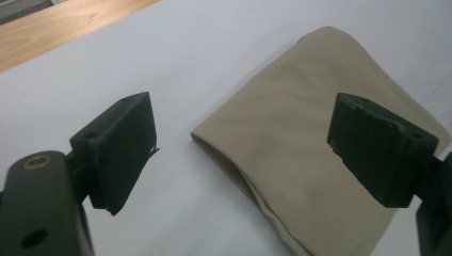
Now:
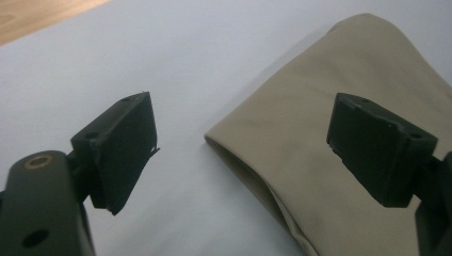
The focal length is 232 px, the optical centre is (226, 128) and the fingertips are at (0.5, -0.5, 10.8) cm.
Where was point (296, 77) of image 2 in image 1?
[269, 81]
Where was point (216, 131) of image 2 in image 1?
[201, 129]
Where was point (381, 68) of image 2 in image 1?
[340, 73]
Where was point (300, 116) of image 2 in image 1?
[271, 115]
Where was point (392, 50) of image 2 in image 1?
[350, 57]
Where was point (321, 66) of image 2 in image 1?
[289, 72]
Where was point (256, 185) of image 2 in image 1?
[240, 179]
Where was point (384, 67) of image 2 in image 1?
[343, 72]
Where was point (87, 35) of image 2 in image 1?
[92, 53]
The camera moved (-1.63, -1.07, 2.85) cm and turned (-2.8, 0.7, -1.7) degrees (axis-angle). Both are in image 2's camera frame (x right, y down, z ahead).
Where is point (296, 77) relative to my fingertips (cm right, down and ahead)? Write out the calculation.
Match in image 1: (269, 81)
Lens distortion: small
Without the rotation = (269, 81) rotated by (2.8, -0.7, 1.7) degrees = (268, 70)
Parallax in x = 268 − 296 = -28 px
Pixels from centre = 268 − 226 = 42 px
Depth = (focal length × move right − pixels from centre × move ahead) / parallax = (232 × (-1.63) − 42 × 2.85) / (-28) = (-378.16 − 119.7) / (-28) = -497.86 / (-28) = 17.8 cm
Right of the camera = (x − centre x) × depth / focal length = (296 − 226) × 17.8 / 232 = 5.4 cm
Down from the camera = (y − centre y) × depth / focal length = (77 − 128) × 17.8 / 232 = -3.9 cm
From the fingertips = (right, down, depth) − fingertips = (5.4, -3.9, 17.8) − (0.5, -0.5, 10.8) = (4.9, -3.4, 7.0) cm
If I closed now, would that point be between the fingertips? no
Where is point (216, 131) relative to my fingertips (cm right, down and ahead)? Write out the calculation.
Match in image 1: (201, 129)
Lens distortion: small
Without the rotation = (201, 129) rotated by (2.8, -0.7, 1.7) degrees = (198, 117)
Parallax in x = 198 − 216 = -18 px
Pixels from centre = 198 − 226 = -28 px
Depth = (focal length × move right − pixels from centre × move ahead) / parallax = (232 × (-1.63) − (-28) × 2.85) / (-18) = (-378.16 − (-79.8)) / (-18) = -298.36 / (-18) = 16.6 cm
Right of the camera = (x − centre x) × depth / focal length = (216 − 226) × 16.6 / 232 = -0.7 cm
Down from the camera = (y − centre y) × depth / focal length = (131 − 128) × 16.6 / 232 = 0.2 cm
From the fingertips = (right, down, depth) − fingertips = (-0.7, 0.2, 16.6) − (0.5, -0.5, 10.8) = (-1.2, 0.7, 5.8) cm
If I closed now, would that point be between the fingertips? no
